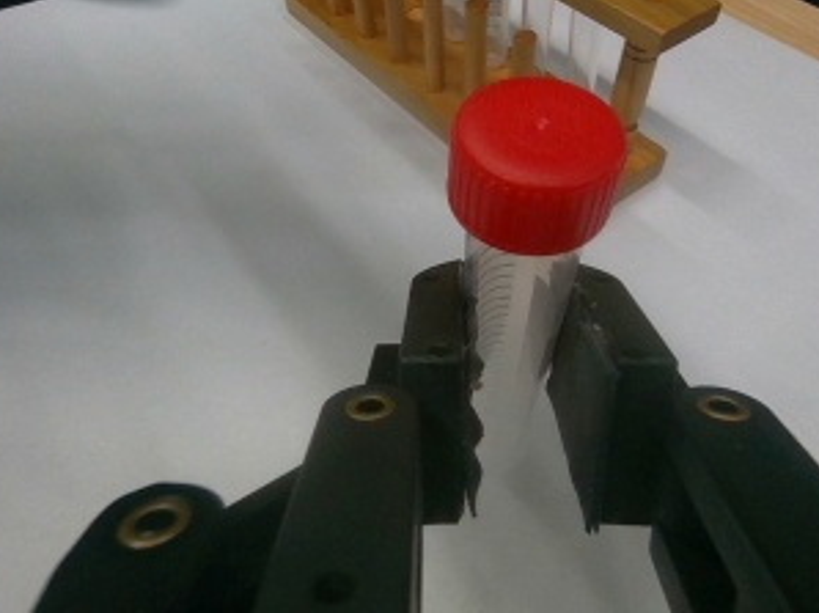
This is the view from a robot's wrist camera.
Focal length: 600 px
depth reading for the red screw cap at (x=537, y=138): 2.2 in
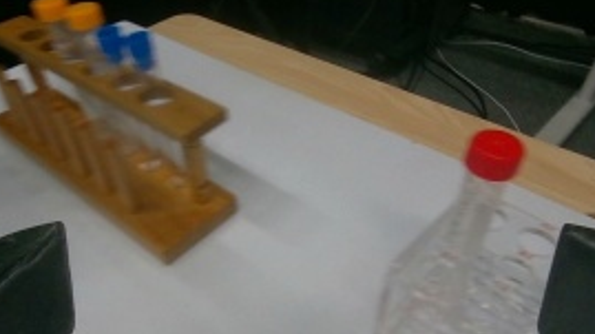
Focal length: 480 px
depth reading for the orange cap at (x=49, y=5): 12.3 in
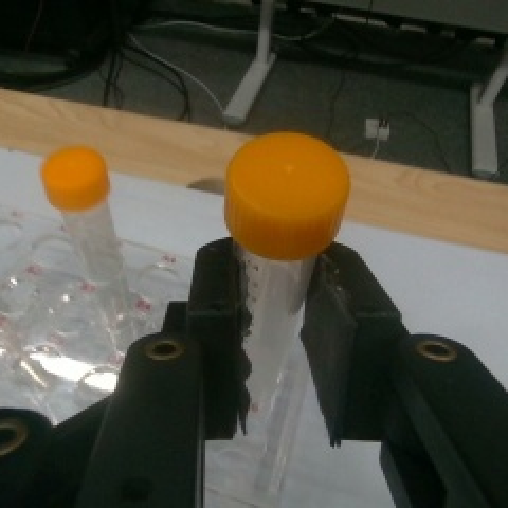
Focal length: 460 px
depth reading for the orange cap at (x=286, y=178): 2.4 in
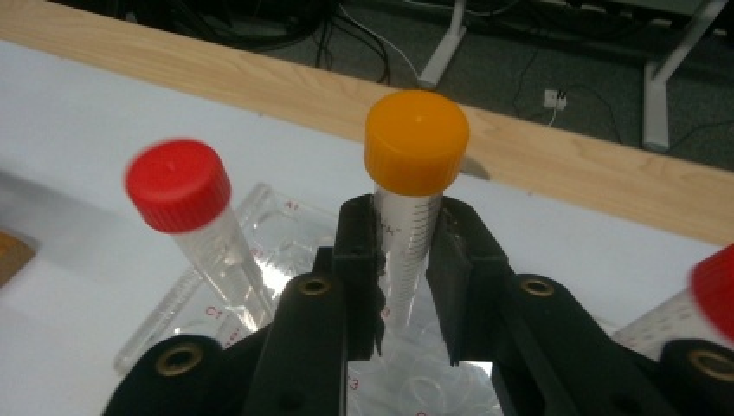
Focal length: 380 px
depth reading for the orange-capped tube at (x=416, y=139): 2.6 in
